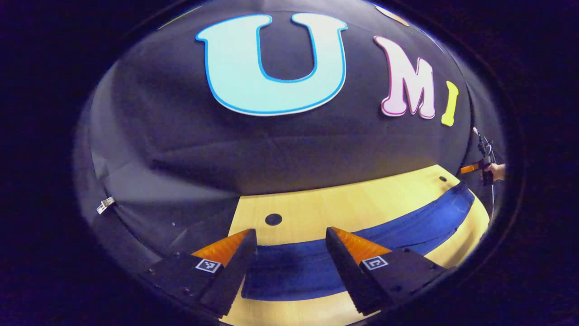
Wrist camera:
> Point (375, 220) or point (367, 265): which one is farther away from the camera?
Point (375, 220)
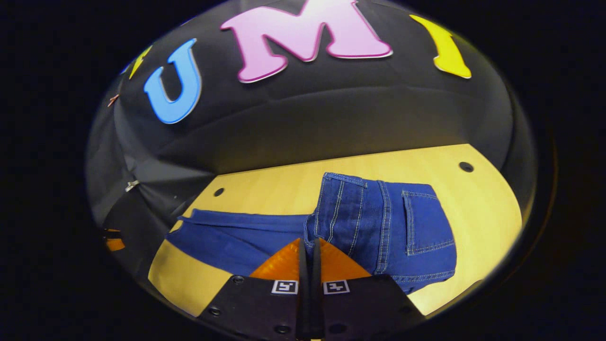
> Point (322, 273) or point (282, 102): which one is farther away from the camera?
Point (282, 102)
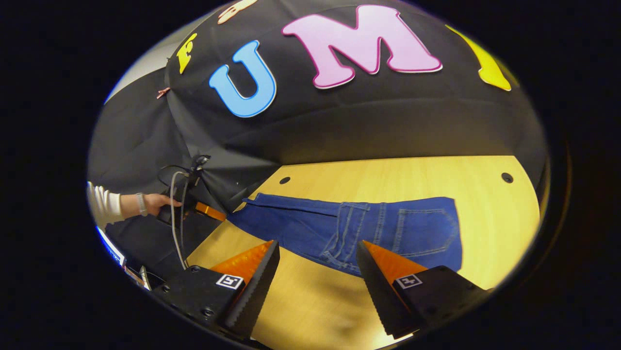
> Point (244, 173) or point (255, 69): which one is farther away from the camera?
Point (244, 173)
